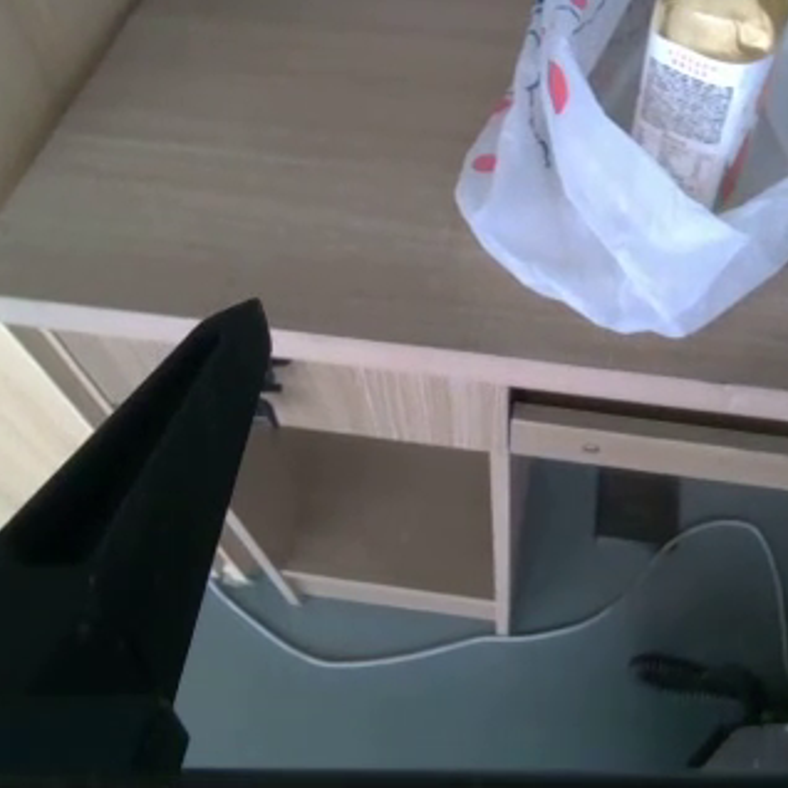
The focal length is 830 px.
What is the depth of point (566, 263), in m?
0.41
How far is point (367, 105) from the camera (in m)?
0.53
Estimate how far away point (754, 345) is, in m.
0.43
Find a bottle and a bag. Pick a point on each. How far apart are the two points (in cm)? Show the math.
Bottle: pixel (722, 8), depth ~ 36.2 cm
Bag: pixel (581, 214), depth ~ 40.7 cm
Difference in the image plane ~ 10.2 cm
Depth difference = 40.7 - 36.2 = 4.5 cm
Total distance = sqrt(difference in the image plane**2 + depth difference**2) = sqrt(10.2**2 + 4.5**2) = 11.1 cm
